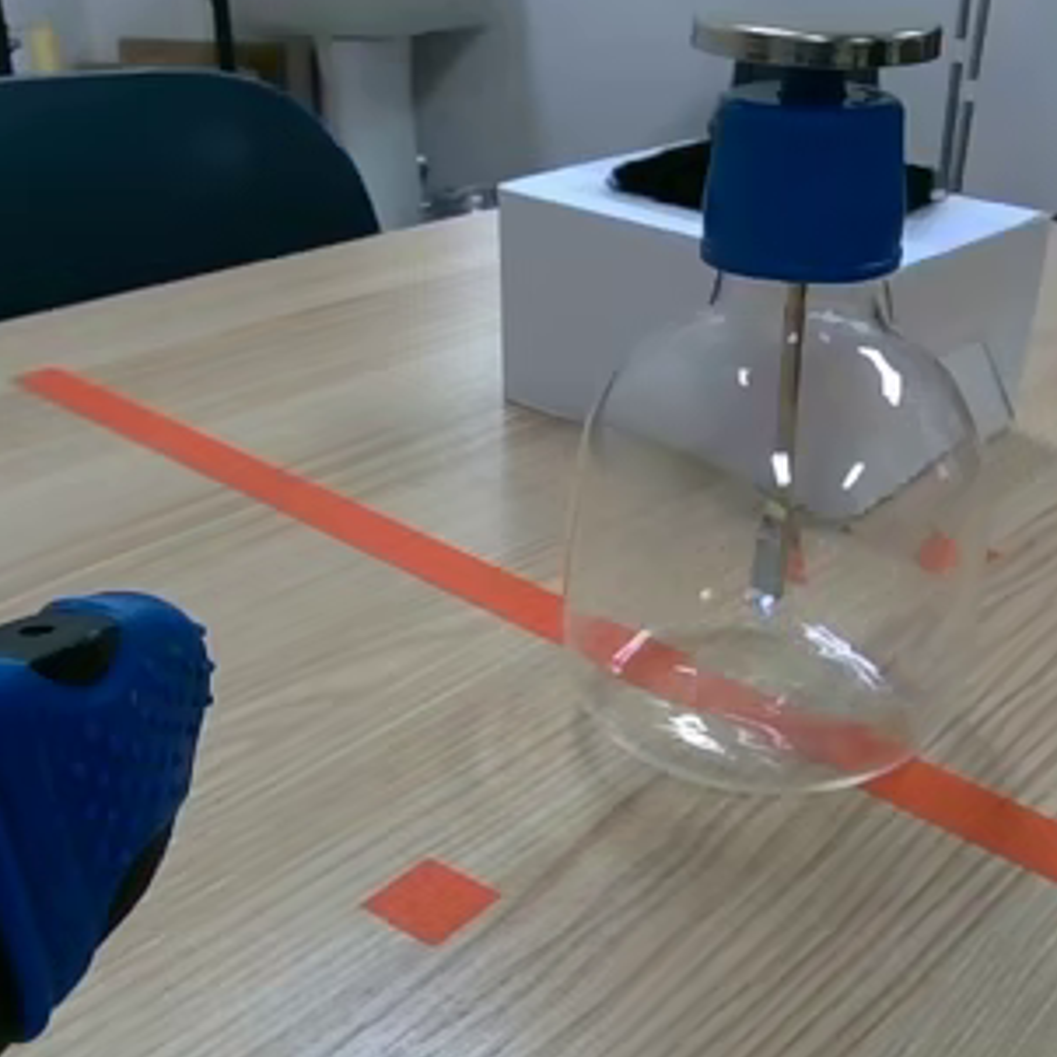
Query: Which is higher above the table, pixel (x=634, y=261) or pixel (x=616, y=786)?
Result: Pixel (x=634, y=261) is higher.
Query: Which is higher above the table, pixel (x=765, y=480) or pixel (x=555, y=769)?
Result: It's pixel (x=765, y=480).
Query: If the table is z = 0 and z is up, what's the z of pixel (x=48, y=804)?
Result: It's 12cm up.
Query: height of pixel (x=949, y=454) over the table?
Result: Its height is 8cm.
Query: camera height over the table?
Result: The camera is at 18cm.
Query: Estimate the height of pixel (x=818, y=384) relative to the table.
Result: It's 9cm up.
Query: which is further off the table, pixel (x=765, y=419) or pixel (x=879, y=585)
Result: Pixel (x=765, y=419) is higher.
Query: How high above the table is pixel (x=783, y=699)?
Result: It's 3cm up.
